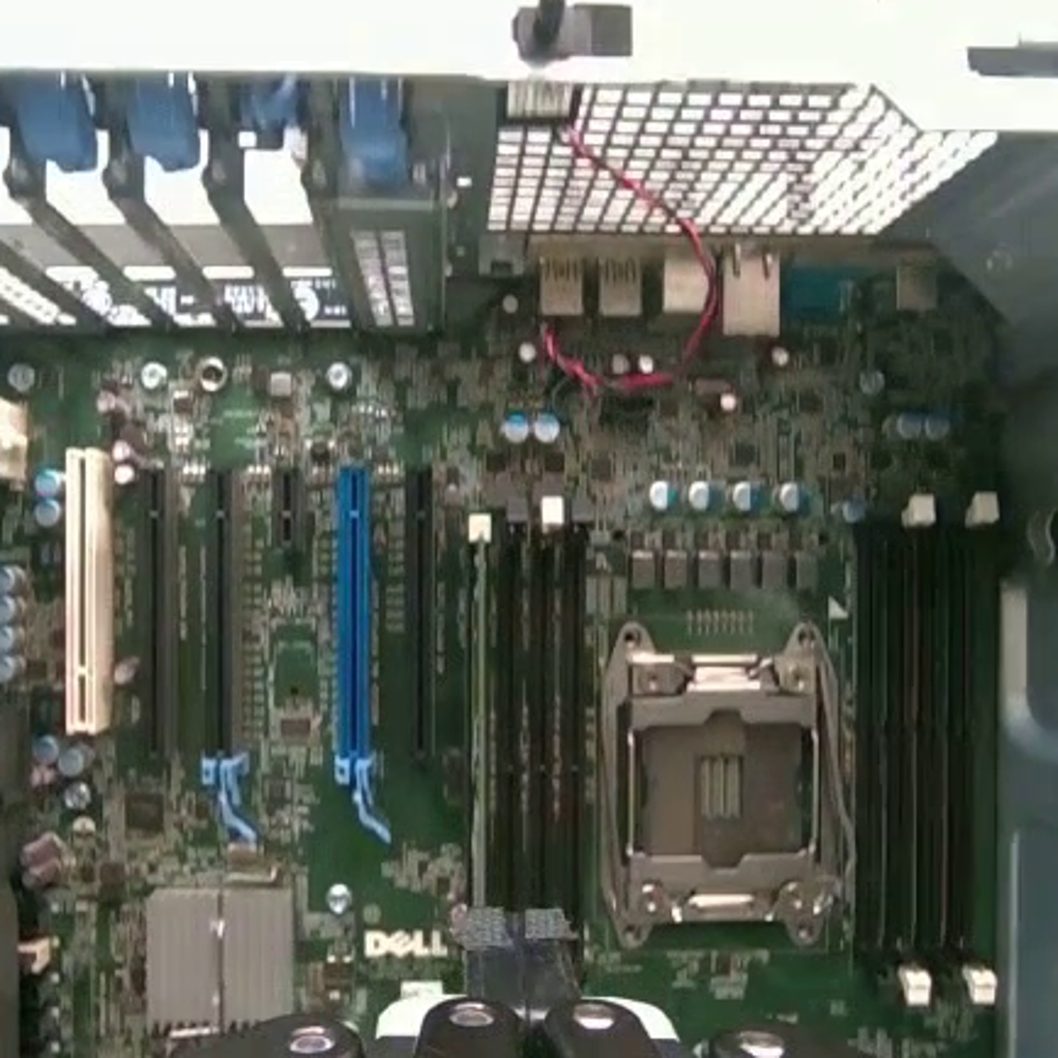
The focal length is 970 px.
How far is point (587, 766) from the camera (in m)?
0.307
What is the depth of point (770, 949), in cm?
30.9
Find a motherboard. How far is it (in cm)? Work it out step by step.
Position in the image: (394, 636)
Opposite edges: (2, 692), (992, 679)
Apparent size = sqrt((992 - 2)^2 + (692 - 679)^2) = 990 px
True size ≈ 31.8 cm
Depth = focal length * true size / apparent size = 970 * 31.8 / 990 = 31.2 cm
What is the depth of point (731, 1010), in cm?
30.9
